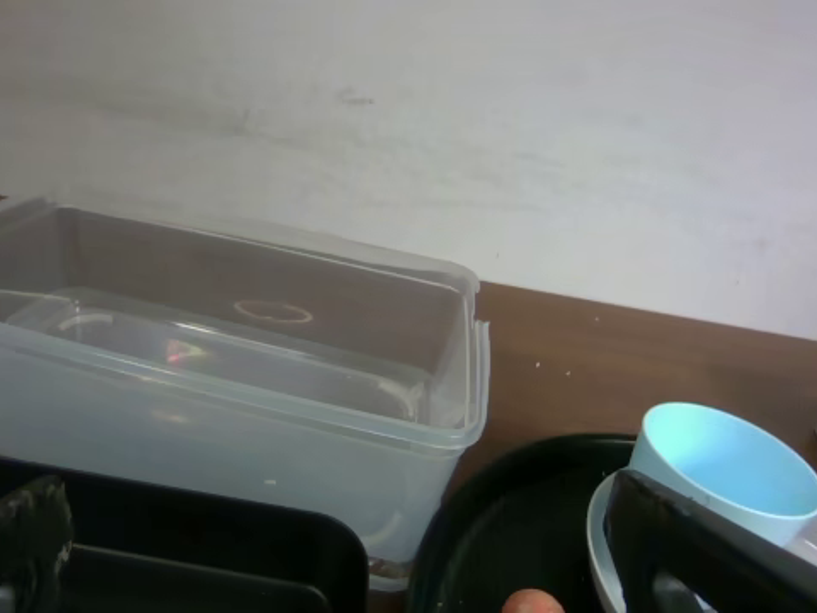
Increasing the gripper's distance from the black bin tray at pixel (208, 554) requires a lateral move to the right.
Going from the black bin tray at pixel (208, 554) to the blue cup at pixel (725, 477) in camera left/right, up/down and forward/back terms: 27 centimetres to the right, 3 centimetres up and 2 centimetres forward.
